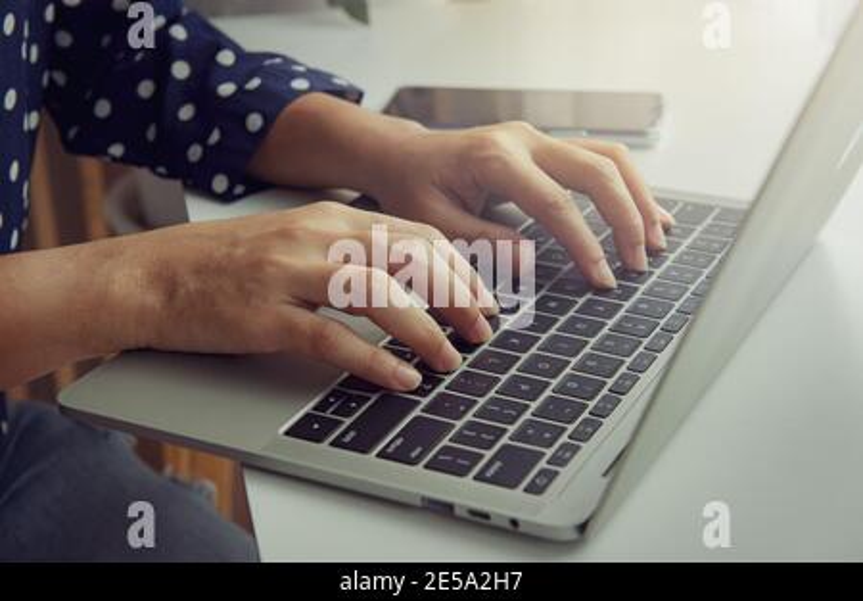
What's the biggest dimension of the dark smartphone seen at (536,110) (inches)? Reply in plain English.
Roughly 5.8 in at its longest.
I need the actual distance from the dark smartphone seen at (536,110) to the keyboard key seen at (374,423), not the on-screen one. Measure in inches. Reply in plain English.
Just about 13.6 in.
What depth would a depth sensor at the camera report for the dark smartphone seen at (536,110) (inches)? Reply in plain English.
Depth: 42.0 in.
